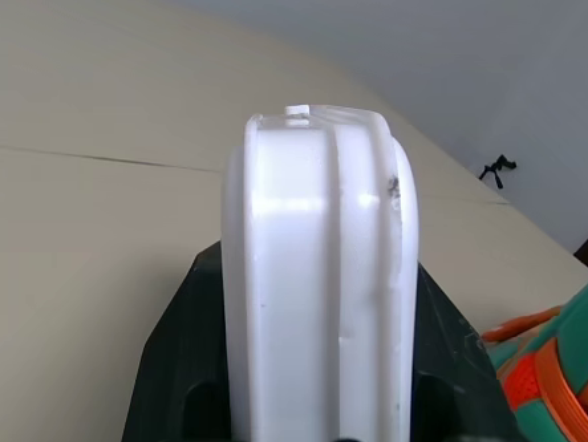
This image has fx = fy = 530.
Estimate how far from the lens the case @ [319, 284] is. 74 millimetres
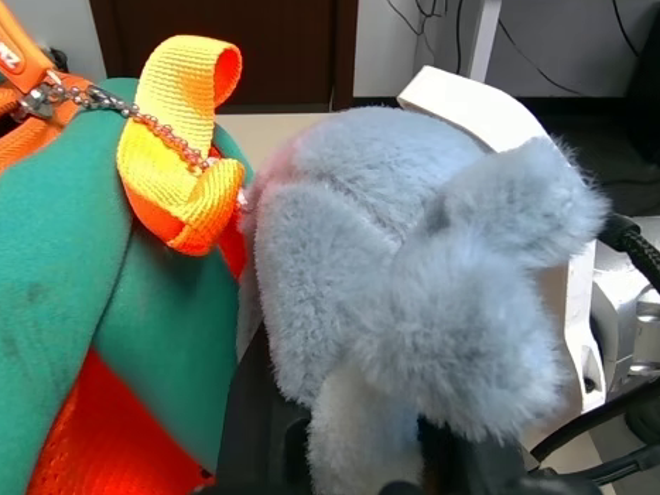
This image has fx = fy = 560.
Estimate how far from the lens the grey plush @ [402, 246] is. 78 millimetres
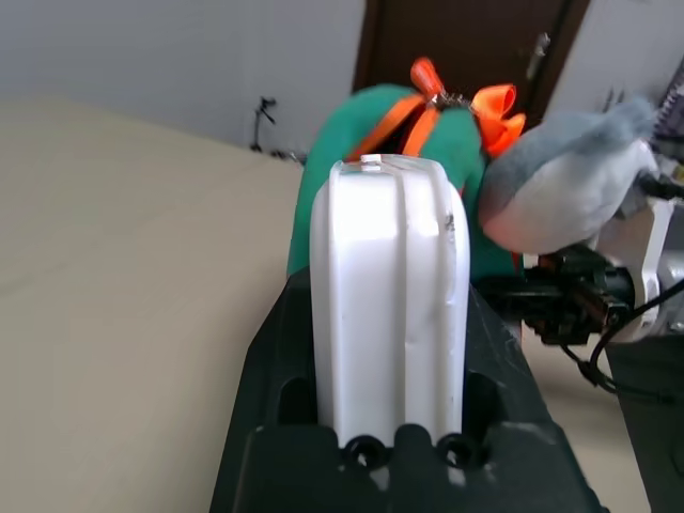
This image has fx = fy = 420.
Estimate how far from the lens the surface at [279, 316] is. 92 millimetres
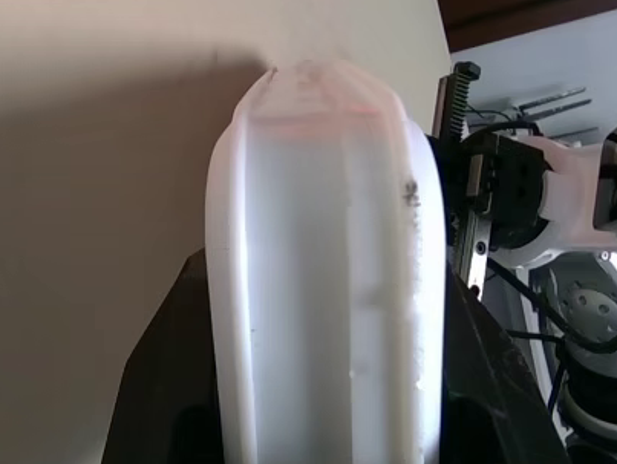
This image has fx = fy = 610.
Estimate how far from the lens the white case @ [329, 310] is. 70 millimetres
